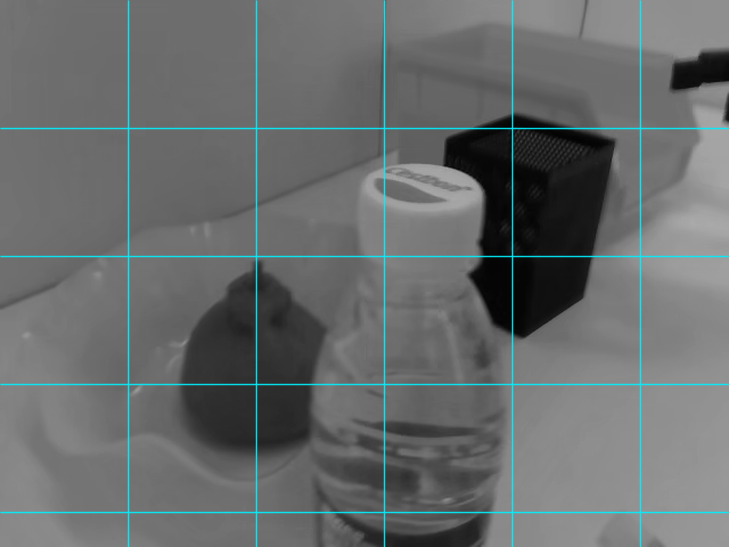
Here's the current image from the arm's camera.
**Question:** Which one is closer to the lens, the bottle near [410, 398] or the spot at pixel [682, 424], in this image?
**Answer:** bottle near [410, 398]

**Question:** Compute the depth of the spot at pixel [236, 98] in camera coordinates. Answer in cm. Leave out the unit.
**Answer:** 52.0

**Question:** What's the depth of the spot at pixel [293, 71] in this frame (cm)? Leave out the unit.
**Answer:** 55.2

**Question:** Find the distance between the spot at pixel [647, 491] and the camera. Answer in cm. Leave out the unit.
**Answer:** 32.0

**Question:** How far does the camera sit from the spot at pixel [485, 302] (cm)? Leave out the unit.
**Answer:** 43.5

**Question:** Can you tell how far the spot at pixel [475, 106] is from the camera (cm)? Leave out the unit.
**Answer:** 53.7

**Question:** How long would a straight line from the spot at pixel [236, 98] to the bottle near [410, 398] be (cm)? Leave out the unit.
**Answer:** 38.4

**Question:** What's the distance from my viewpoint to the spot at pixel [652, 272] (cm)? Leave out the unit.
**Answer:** 49.1

